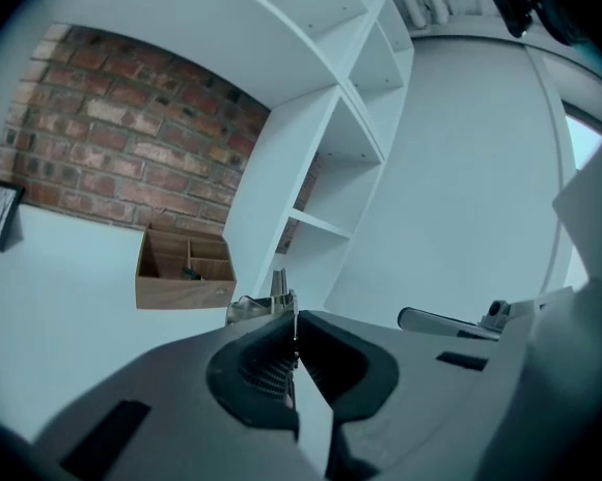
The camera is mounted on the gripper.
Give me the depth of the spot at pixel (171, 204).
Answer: 355 mm
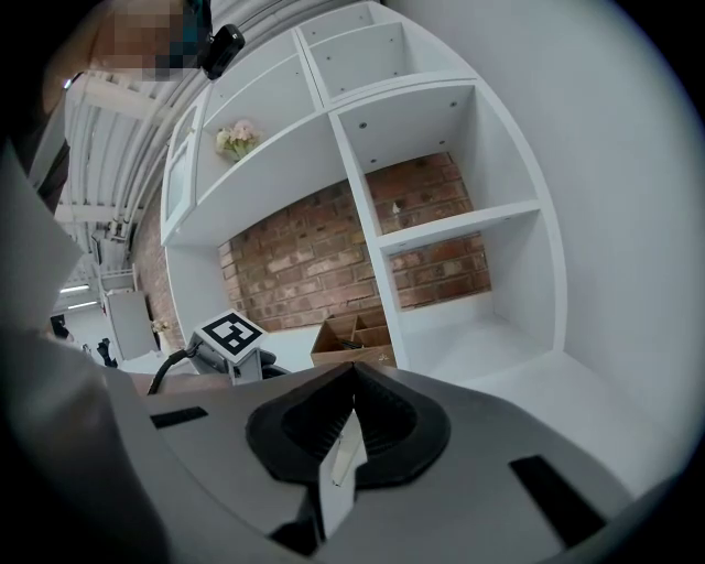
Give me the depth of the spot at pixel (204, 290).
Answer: 535 mm
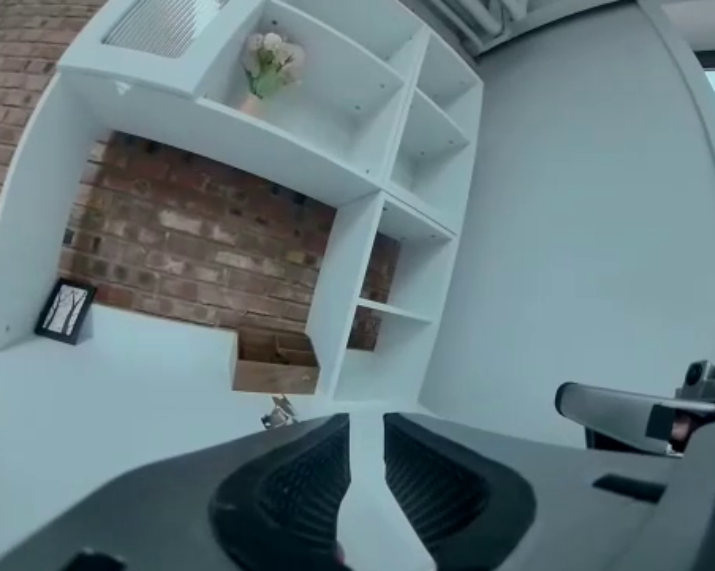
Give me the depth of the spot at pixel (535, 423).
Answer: 583 mm
